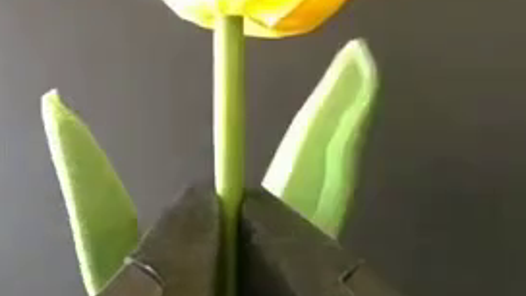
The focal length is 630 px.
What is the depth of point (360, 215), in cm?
14.1
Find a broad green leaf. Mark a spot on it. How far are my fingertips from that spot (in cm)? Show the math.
Where the fingertips would meet: at (230, 217), depth ≈ 11.0 cm
Broad green leaf: at (312, 171), depth ≈ 10.2 cm
Forward = object depth - fingertip depth = 10.2 - 11.0 = -0.8 cm
Right of the fingertips ≈ 1.3 cm
Down from the fingertips ≈ -0.9 cm
Total distance = √(forward² + right² + down²) = √((-0.8)² + 1.3² + (-0.9)²) = 1.8 cm
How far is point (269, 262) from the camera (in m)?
0.076
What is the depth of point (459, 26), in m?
0.138
